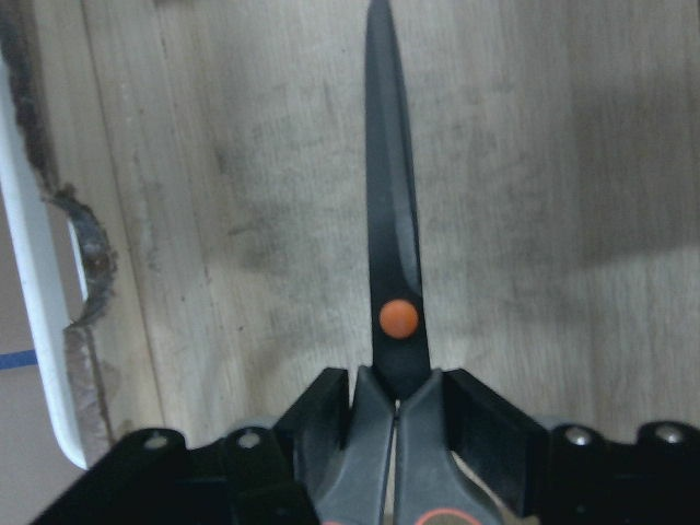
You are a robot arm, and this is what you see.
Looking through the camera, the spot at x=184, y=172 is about 21cm away.
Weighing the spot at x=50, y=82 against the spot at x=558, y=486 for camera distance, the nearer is the spot at x=558, y=486.
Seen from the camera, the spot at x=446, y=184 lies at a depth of 21cm.
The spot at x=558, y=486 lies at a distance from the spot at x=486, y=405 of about 3cm.
